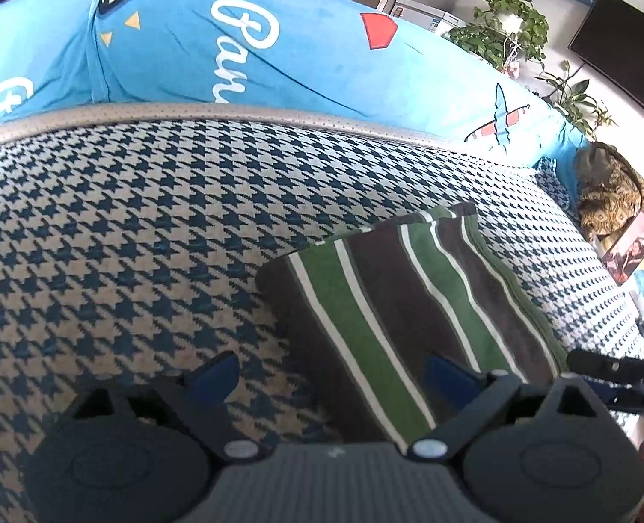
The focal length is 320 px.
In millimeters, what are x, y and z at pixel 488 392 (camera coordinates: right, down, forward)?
(47, 37, 76)

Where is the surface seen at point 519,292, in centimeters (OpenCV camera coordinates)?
(17.3, 2.5, 24.1)

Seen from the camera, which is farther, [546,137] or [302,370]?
[546,137]

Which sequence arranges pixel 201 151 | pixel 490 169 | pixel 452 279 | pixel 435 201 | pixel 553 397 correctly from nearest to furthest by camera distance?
pixel 553 397, pixel 452 279, pixel 201 151, pixel 435 201, pixel 490 169

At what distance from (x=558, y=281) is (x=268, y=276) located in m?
0.385

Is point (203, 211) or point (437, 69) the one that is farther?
point (437, 69)

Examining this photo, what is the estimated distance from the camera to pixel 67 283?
0.518 ft

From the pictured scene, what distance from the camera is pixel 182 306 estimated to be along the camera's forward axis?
181mm

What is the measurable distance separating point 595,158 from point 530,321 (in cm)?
59.0

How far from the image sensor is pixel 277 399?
0.543ft

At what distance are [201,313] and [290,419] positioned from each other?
82 millimetres

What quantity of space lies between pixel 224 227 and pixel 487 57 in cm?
174.4

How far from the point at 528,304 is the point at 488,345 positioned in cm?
8.0

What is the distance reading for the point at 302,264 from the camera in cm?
18.8

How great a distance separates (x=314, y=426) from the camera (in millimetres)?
160

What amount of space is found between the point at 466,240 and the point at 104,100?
407mm

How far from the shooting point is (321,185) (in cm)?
29.3

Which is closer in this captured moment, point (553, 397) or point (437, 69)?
point (553, 397)

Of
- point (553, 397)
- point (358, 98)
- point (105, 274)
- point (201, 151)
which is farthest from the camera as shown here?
point (358, 98)

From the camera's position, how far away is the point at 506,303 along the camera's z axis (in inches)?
8.88

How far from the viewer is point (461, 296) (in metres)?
0.208

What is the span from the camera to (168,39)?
26.1 centimetres

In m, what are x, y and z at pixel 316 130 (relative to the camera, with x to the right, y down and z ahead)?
(-0.008, -0.162, 0.371)
